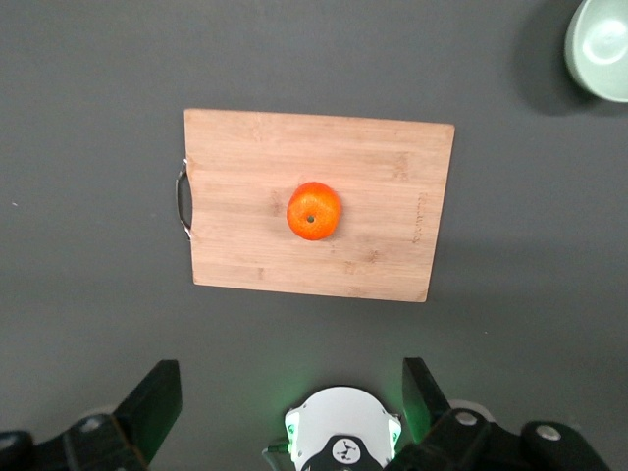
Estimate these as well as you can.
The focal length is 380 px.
Pixel [501, 346] is less than 820mm from camera, true?
=> Yes.
How far is pixel [235, 104] to pixel [177, 329] (millimeters)? Number only.
=> 338
camera to pixel [177, 329] distance pls
Report lengths in millimeters. Number only.
=> 572
How long would a straight line from pixel [596, 99] to pixel [383, 58] be (millimeters)? Number only.
=> 256
dist pixel [379, 263] to pixel [181, 313] (millimeters)? Number only.
=> 300
How far away from the viewer does pixel [383, 58] sit (millimeters)? Number only.
=> 444
Tell me the distance from the viewpoint to pixel [596, 99]. Report lengths in millimeters. Number only.
=> 444
